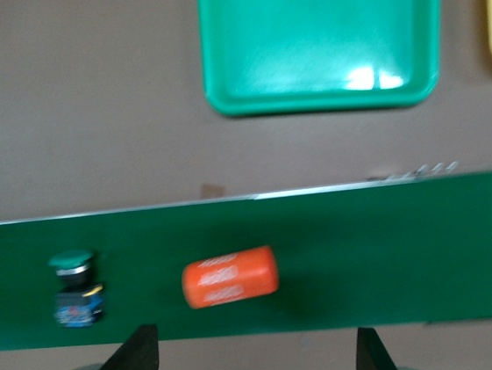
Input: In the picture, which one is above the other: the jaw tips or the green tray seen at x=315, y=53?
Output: the green tray seen at x=315, y=53
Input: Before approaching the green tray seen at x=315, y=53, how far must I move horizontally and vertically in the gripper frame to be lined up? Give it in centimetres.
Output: right 5.0, up 21.3
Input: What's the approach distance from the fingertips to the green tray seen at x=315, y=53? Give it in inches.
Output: 9.6
